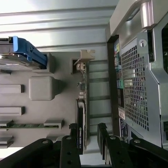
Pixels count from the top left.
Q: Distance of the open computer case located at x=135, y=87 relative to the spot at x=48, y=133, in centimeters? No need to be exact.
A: 21
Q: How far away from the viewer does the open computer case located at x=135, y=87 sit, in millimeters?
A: 201
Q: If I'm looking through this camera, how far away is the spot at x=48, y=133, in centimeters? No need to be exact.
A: 30
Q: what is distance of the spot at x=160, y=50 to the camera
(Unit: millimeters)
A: 156
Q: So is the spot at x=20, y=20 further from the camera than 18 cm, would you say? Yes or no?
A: Yes.
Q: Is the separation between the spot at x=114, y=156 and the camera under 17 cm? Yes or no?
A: Yes.
